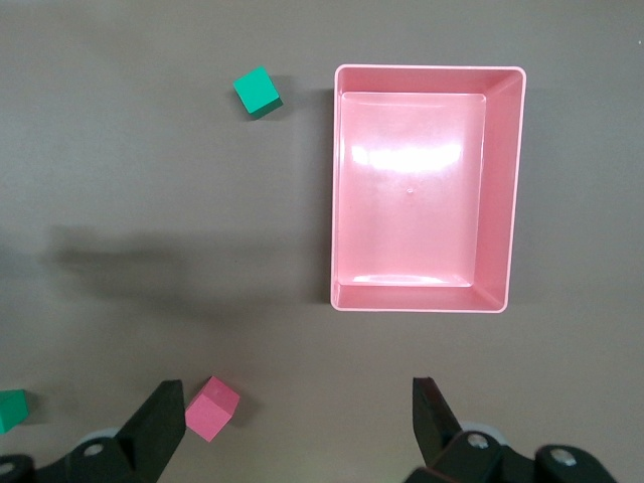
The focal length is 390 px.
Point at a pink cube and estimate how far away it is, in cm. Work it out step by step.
Position in the image: (212, 408)
Opposite edges: (195, 396), (227, 422)
Size in the image = sqrt((227 - 195)**2 + (422 - 396)**2) = 41 px
Real size ~ 6.3 cm
Distance = focal length * real size / size in the image = 390 * 6.3 / 41 = 59.9 cm
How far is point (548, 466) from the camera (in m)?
0.092
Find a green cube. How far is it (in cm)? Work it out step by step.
Position in the image: (259, 91)
Opposite edges: (247, 74), (268, 113)
Size in the image = sqrt((268 - 247)**2 + (113 - 74)**2) = 44 px
Real size ~ 6.0 cm
Distance = focal length * real size / size in the image = 390 * 6.0 / 44 = 53.2 cm
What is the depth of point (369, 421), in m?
0.667
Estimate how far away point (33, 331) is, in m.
0.655
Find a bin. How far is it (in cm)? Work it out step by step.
Position in the image: (508, 191)
Opposite edges: (425, 311), (430, 67)
Size in the image = sqrt((430 - 425)**2 + (311 - 67)**2) = 244 px
Real size ~ 32.5 cm
Distance = focal length * real size / size in the image = 390 * 32.5 / 244 = 51.9 cm
